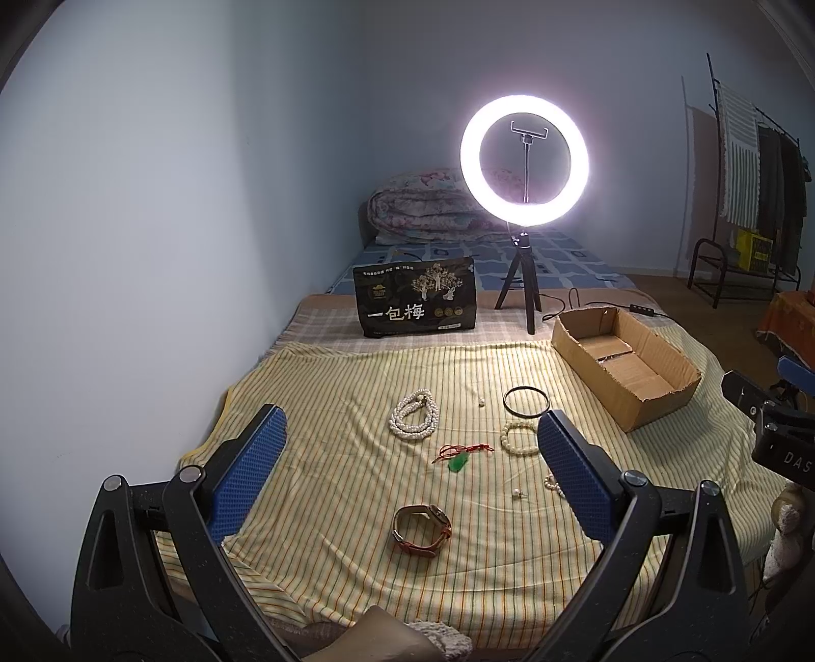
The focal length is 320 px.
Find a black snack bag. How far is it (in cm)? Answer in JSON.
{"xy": [415, 301], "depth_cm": 61.6}
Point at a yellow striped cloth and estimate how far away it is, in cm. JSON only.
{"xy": [331, 387], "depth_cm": 48.9}
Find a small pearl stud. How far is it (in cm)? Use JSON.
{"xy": [517, 493], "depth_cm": 30.1}
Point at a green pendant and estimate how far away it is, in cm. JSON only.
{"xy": [461, 456], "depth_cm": 35.9}
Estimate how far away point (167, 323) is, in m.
0.347
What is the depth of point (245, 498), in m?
0.073
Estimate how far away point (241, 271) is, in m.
0.531
